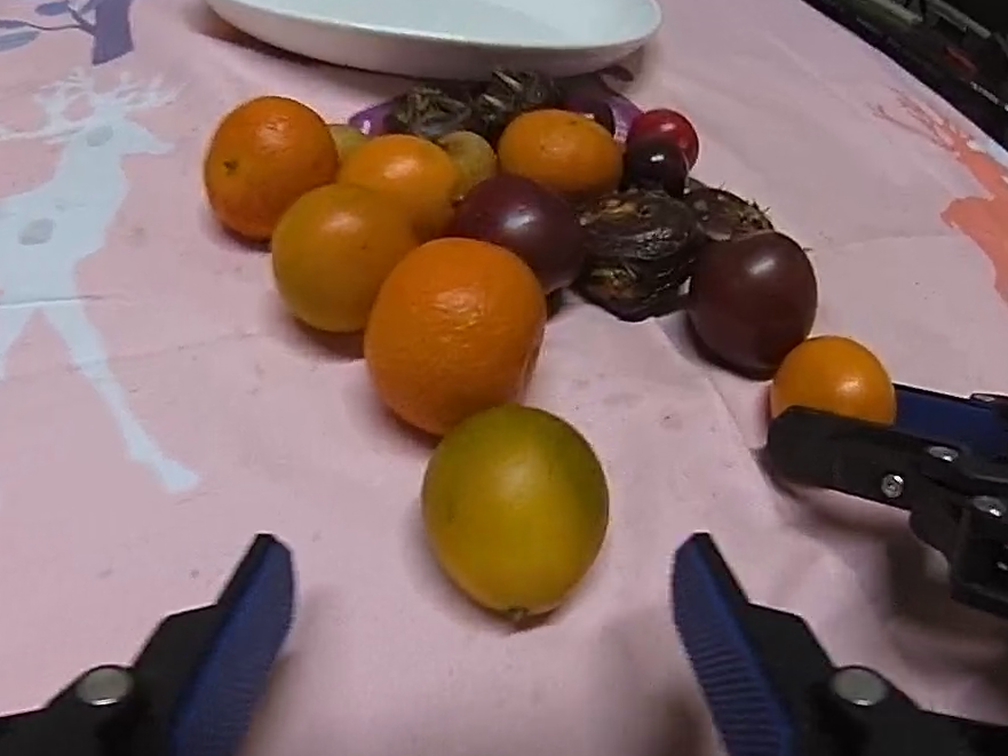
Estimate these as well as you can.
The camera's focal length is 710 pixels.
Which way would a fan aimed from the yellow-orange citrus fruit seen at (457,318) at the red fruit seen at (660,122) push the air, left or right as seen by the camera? right
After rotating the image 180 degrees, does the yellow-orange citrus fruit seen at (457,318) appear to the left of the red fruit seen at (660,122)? no
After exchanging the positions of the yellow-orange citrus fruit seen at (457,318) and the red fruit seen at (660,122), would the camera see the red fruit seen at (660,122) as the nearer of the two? yes
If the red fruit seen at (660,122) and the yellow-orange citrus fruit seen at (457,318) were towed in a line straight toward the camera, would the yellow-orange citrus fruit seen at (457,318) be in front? yes
